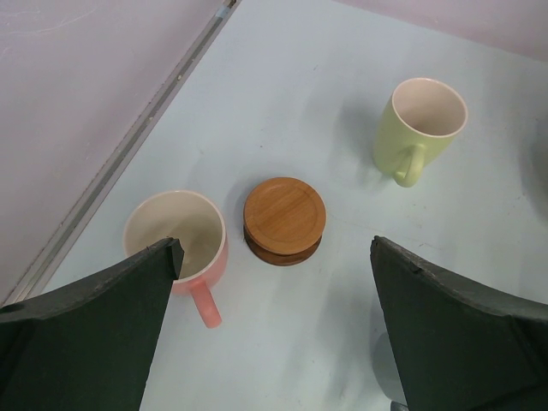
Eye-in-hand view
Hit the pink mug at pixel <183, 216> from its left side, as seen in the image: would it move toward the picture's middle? Yes
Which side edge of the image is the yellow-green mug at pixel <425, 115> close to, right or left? Right
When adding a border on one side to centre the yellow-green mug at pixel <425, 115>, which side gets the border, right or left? Right
